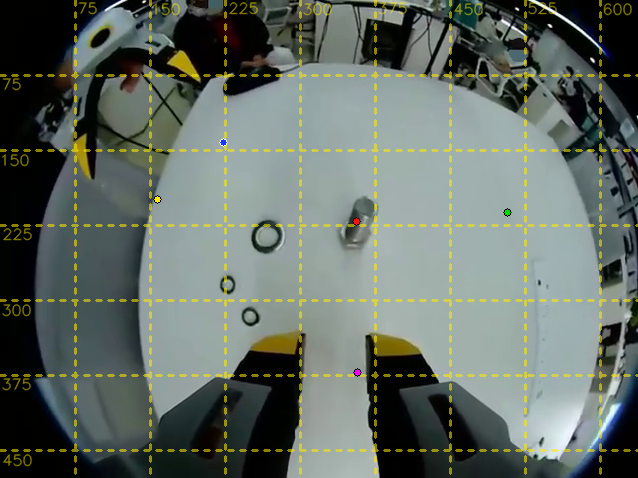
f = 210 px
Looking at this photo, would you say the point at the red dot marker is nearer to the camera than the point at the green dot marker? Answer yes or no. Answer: Yes
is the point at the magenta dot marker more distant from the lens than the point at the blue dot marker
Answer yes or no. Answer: No
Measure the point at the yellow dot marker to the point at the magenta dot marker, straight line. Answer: 32.6 cm
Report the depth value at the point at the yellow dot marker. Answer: 22.1 cm
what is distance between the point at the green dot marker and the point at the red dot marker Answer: 27.3 cm
